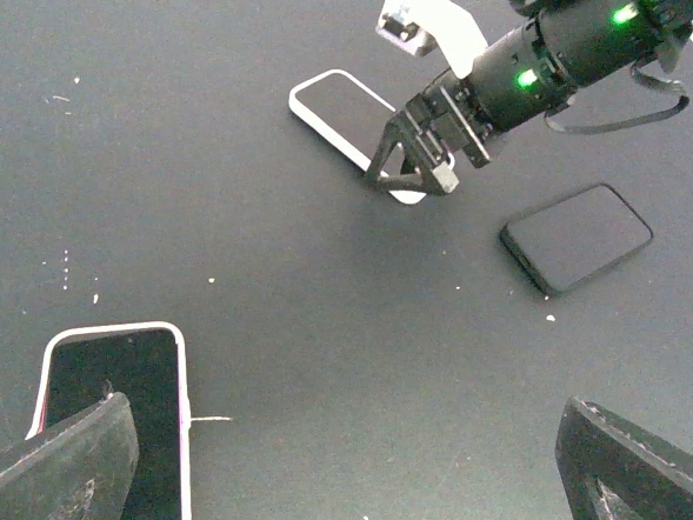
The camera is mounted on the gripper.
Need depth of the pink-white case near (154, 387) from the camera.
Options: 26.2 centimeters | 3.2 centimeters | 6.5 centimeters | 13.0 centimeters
26.2 centimeters
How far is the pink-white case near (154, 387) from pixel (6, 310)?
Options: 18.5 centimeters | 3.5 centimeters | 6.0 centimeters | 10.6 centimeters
10.6 centimeters
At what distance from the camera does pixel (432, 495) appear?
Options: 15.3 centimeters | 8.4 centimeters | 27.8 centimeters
27.8 centimeters
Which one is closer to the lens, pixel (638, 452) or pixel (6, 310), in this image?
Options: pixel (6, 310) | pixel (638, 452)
pixel (638, 452)
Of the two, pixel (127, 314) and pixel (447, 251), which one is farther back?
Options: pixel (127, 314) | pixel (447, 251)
pixel (447, 251)
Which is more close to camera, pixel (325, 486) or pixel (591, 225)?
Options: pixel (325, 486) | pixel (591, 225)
pixel (325, 486)
